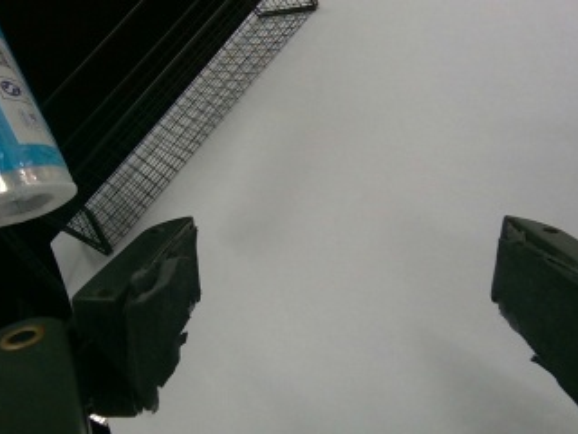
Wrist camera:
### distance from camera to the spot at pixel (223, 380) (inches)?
9 inches

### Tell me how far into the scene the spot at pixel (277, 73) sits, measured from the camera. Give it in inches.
16 inches

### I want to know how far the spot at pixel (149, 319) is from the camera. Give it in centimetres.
7 centimetres

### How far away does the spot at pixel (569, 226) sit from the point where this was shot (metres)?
0.17 metres

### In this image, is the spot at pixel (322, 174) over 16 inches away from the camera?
no

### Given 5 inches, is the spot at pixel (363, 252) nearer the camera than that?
no

